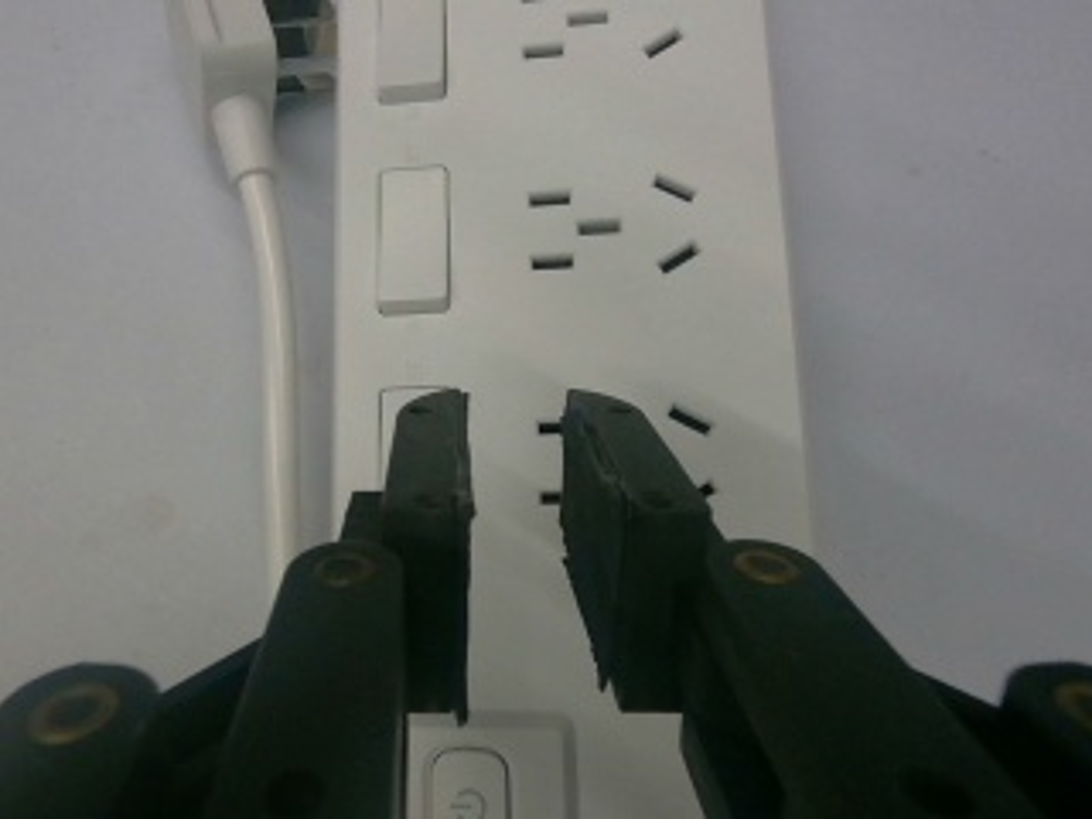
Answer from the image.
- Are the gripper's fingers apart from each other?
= Yes, there's a gap between them.
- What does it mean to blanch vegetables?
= Boil them briefly, then cool them in ice water.
- What does the rectangular rocker switch at <411, 240> measure across in cm? Digits only.
= 1.4
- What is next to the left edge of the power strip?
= A white plug and its cable
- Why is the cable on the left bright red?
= The cable on the left is actually white, not red.
